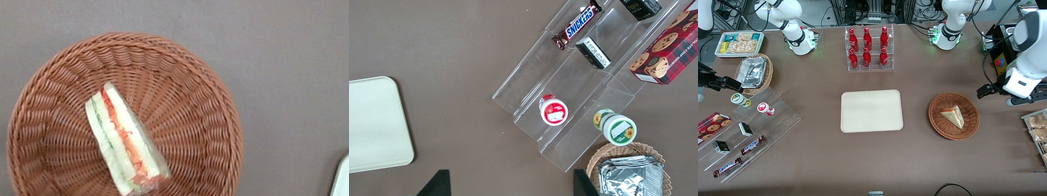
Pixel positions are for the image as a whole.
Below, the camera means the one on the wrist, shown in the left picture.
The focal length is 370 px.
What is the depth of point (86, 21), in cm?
48.9
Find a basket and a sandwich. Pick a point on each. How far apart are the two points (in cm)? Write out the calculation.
Basket: pixel (34, 188), depth: about 48.3 cm
Sandwich: pixel (124, 141), depth: about 41.2 cm
Gap across the image: about 13.3 cm
Depth gap = 48.3 - 41.2 = 7.1 cm
Straight-line distance = sqrt(gap across the image^2 + depth gap^2) = sqrt(13.3^2 + 7.1^2) = 15.1 cm
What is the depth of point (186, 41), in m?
0.49
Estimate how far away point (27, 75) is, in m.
0.50
